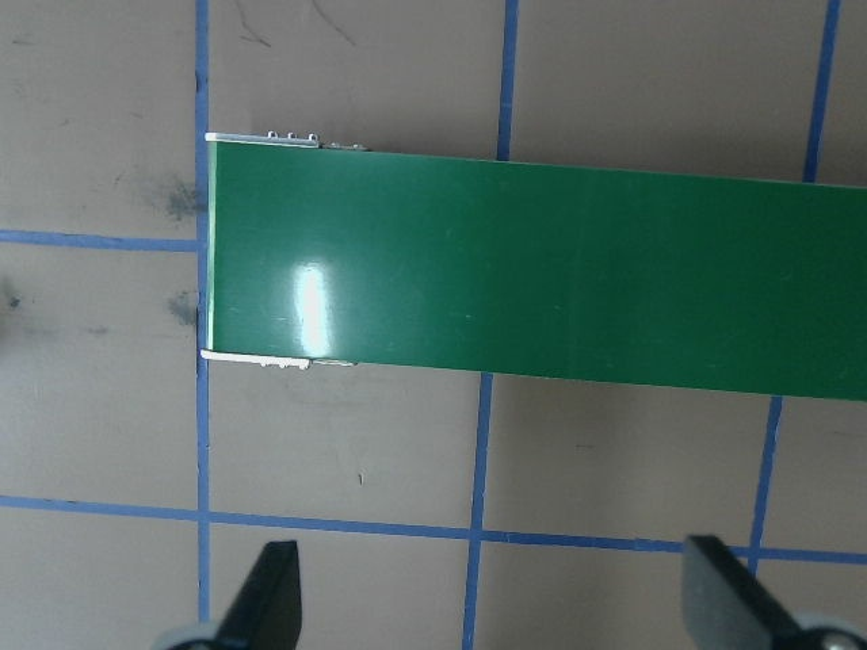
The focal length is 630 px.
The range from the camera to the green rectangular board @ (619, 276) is 438 millimeters.
